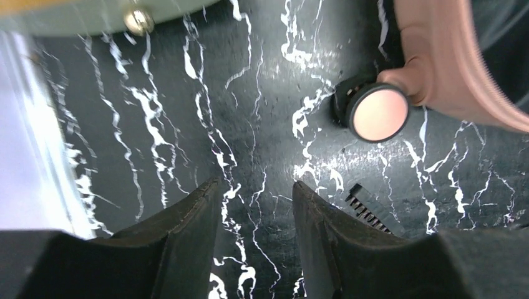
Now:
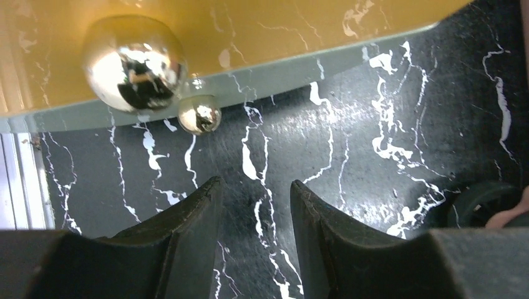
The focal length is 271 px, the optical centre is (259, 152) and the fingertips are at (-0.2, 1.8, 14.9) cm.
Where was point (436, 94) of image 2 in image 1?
[330, 9]
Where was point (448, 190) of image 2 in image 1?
[338, 85]
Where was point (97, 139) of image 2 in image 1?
[78, 52]
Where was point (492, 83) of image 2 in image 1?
[374, 0]
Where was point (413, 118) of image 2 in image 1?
[313, 28]
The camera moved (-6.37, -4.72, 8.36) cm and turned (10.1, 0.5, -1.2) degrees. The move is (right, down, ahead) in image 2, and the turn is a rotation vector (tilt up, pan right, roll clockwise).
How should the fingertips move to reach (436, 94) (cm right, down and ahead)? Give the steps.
In image 1: (330, 9)
Lens distortion: small
With the camera's turn undone = (330, 9) rotated by (-10.1, -0.5, 1.2) degrees = (325, 67)
Disparity in x = 325 - 436 = -111 px
Pixels from centre = 325 - 259 = 66 px
Depth = (focal length * move right - pixels from centre * move ahead) / disparity = (271 * (-6.37) - 66 * 8.36) / (-111) = (-1726.27 - 551.76) / (-111) = -2278.03 / (-111) = 20.5 cm
Right of the camera: about 13.6 cm
Down from the camera: about -4.4 cm
Offset = (right, down, depth) - fingertips = (13.6, -4.4, 20.5) - (-0.2, 1.8, 14.9) = (13.8, -6.2, 5.6) cm
Would closing now pinch that exact spot? no
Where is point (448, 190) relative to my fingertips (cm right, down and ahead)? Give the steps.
In image 1: (338, 85)
Lens distortion: small
With the camera's turn undone = (338, 85) rotated by (-10.1, -0.5, 1.2) degrees = (334, 136)
Disparity in x = 334 - 448 = -114 px
Pixels from centre = 334 - 259 = 75 px
Depth = (focal length * move right - pixels from centre * move ahead) / disparity = (271 * (-6.37) - 75 * 8.36) / (-114) = (-1726.27 - 627) / (-114) = -2353.27 / (-114) = 20.6 cm
Right of the camera: about 14.6 cm
Down from the camera: about 3.0 cm
Offset = (right, down, depth) - fingertips = (14.6, 3.0, 20.6) - (-0.2, 1.8, 14.9) = (14.8, 1.2, 5.7) cm
Would closing now pinch that exact spot? no
